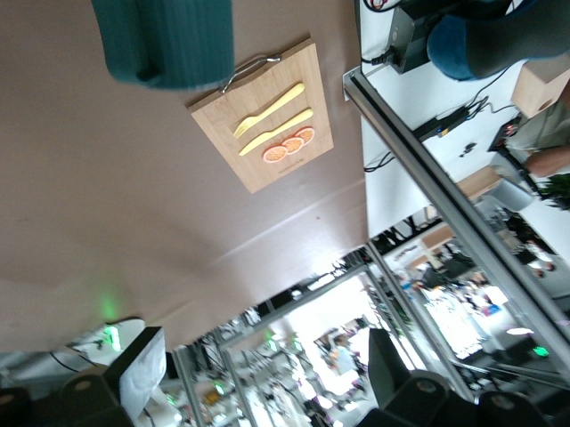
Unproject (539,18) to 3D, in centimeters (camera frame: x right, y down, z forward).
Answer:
(43.5, -34.5, 59.4)

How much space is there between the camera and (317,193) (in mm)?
1077

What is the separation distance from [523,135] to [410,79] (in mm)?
949

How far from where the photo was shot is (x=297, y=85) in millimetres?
624

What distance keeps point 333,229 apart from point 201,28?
4.103 feet

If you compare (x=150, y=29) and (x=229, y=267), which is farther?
(x=229, y=267)

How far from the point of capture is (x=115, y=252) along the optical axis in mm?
824

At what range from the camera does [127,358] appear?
0.12 m

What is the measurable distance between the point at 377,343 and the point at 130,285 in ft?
3.29

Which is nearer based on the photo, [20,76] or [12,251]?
[20,76]

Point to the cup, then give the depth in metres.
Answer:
(165, 40), 0.212 metres

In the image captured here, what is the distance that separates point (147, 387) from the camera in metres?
0.13

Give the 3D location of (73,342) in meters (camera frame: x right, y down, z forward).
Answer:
(-0.710, 0.414, 1.133)

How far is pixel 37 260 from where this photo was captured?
71.7cm

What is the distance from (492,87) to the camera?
1.05 meters

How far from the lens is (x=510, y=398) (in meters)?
0.09

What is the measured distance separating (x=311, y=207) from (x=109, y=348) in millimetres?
808

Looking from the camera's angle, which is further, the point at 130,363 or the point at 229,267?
the point at 229,267
